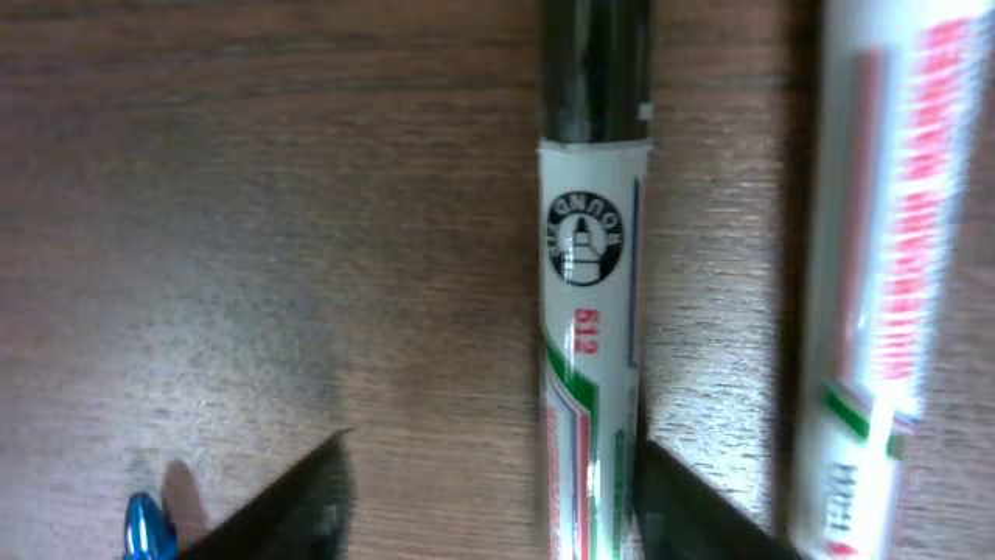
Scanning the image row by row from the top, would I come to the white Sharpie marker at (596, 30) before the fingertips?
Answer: Yes.
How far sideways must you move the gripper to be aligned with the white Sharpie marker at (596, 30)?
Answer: 1.4 cm to the right.
